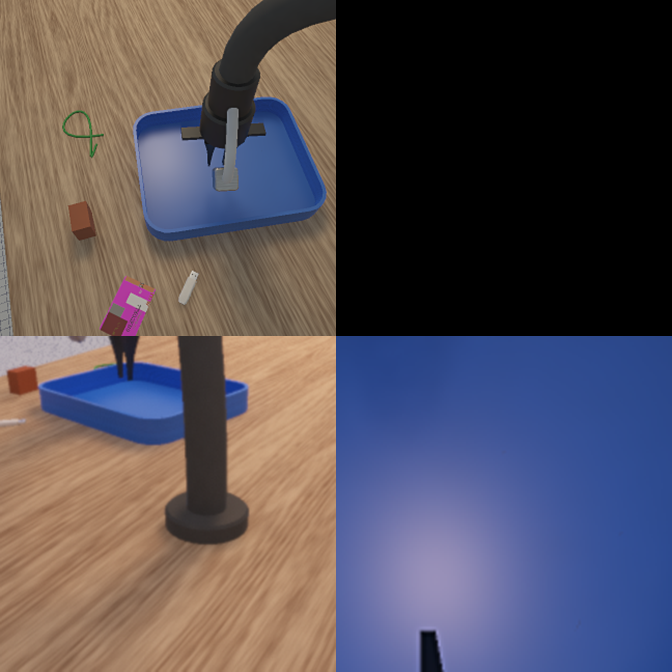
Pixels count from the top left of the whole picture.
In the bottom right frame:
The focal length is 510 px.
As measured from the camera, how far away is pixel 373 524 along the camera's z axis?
0.143 metres

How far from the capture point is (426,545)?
0.490 ft

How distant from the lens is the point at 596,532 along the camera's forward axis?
0.517 ft

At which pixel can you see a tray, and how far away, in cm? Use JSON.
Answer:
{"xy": [371, 488], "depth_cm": 13.8}

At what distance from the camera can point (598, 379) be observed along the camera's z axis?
135mm

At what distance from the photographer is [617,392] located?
0.138 metres
